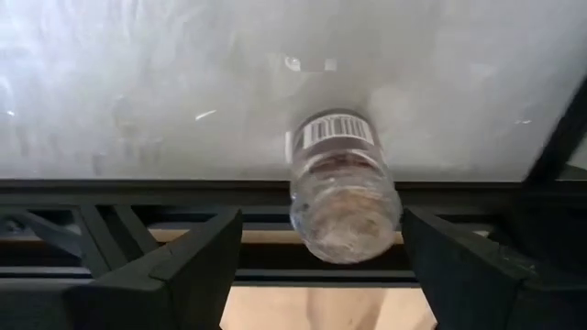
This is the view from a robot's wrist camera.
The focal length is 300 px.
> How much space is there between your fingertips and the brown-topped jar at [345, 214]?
1.2 cm
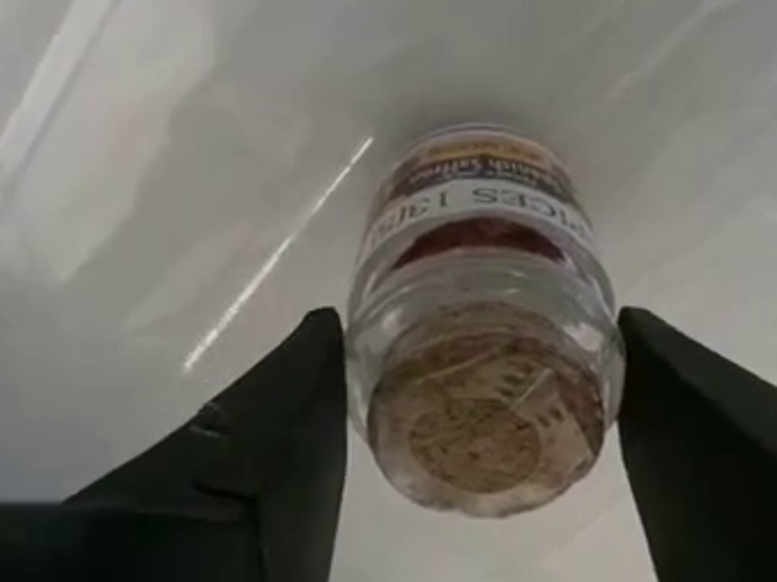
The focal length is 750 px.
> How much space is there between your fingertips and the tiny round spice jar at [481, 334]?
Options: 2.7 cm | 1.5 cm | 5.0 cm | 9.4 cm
2.7 cm
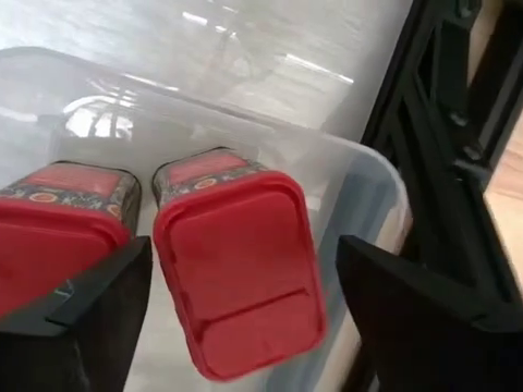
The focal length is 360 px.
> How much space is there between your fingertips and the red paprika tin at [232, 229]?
1.2 cm
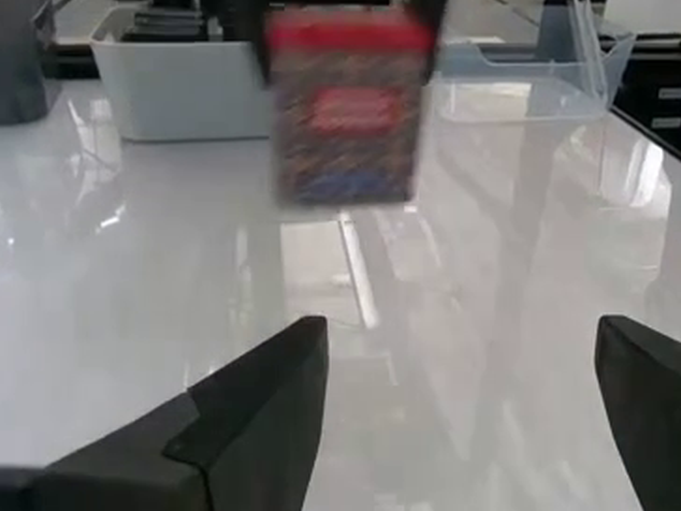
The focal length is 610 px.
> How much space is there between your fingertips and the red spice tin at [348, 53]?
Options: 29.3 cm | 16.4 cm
16.4 cm
